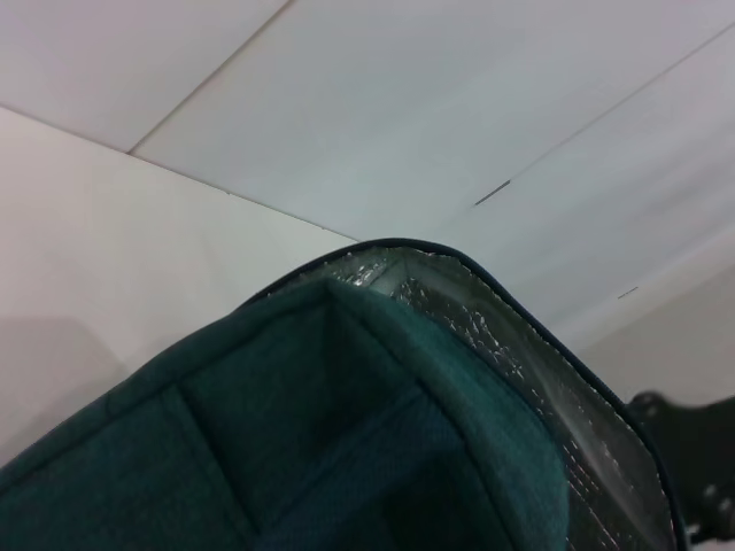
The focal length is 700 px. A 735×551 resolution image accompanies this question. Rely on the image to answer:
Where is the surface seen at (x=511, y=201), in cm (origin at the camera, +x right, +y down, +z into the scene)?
(16.4, -8.4, 75.9)

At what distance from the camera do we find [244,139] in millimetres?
491

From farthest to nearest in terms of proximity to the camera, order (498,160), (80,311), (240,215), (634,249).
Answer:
(634,249)
(498,160)
(240,215)
(80,311)

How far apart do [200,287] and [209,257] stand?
3.4cm

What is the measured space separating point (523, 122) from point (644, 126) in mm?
183

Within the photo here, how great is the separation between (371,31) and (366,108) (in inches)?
2.91

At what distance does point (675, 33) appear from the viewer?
0.593 metres

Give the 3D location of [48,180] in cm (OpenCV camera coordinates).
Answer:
(-16.8, -5.3, 38.1)

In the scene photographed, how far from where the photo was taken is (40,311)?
326 mm

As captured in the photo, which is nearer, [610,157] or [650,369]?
[610,157]

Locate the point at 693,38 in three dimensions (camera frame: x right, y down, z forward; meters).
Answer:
(0.287, -0.208, 0.610)

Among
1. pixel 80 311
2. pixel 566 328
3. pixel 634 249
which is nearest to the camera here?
pixel 80 311

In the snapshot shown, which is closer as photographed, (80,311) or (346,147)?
(80,311)

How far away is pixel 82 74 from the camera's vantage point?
38.8 cm

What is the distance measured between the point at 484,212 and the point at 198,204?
14.34 inches

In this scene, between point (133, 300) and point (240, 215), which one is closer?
point (133, 300)

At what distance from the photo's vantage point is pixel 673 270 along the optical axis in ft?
4.302

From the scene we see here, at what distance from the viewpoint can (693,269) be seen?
4.467 ft

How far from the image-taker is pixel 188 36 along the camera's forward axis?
0.395 m

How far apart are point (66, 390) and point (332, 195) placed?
0.332m

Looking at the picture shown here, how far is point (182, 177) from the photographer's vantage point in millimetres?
496

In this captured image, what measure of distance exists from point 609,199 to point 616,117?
20.1 centimetres

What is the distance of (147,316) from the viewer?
1.263ft
